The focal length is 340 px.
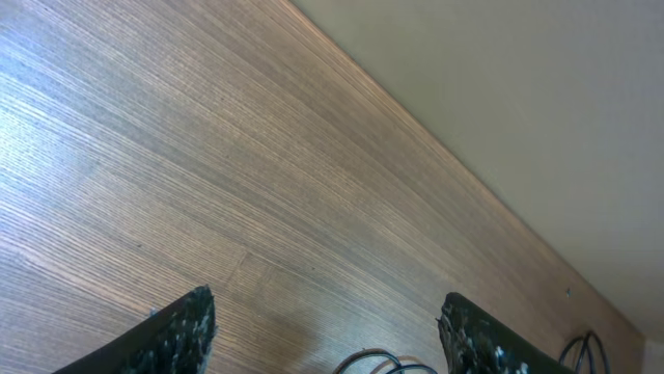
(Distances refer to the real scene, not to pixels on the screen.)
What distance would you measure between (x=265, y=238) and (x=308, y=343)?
13.3 centimetres

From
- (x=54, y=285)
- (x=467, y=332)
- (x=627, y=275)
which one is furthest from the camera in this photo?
(x=627, y=275)

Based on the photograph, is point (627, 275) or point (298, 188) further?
point (627, 275)

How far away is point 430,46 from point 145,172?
336mm

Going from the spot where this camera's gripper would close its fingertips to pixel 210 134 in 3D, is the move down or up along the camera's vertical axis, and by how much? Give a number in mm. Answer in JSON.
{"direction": "up", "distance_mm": 91}

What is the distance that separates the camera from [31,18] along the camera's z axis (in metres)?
0.29

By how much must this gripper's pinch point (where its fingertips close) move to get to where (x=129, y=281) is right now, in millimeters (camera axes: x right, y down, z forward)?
(-189, 53, 215)

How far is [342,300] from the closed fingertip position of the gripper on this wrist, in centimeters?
33.8

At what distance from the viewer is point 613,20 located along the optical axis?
0.28m

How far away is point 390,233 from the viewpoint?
1.513 ft

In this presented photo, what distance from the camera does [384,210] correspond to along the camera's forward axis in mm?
460

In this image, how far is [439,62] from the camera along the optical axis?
0.40 meters

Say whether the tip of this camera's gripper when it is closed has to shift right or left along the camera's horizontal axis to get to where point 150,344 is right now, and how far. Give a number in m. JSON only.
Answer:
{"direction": "left", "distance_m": 0.033}

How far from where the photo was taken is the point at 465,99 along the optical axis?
0.43 metres

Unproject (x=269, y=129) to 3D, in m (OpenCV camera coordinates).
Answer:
(-0.074, -0.068, 0.391)

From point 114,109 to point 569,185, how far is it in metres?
0.57

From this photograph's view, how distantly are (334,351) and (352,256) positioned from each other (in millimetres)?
116

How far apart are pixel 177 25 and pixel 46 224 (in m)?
0.23

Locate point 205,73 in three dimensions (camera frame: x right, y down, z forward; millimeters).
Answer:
(-137, -124, 363)

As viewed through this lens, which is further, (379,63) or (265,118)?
(379,63)

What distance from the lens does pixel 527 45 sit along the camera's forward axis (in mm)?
334

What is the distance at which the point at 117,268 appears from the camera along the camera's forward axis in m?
0.31

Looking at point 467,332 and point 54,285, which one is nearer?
point 467,332

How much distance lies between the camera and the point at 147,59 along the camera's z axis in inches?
13.24

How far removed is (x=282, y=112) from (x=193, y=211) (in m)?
0.15

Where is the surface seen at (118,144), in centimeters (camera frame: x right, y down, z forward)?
(-20.4, -4.1, 31.7)

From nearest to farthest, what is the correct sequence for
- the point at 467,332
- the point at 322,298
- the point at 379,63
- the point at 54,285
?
the point at 467,332, the point at 54,285, the point at 322,298, the point at 379,63
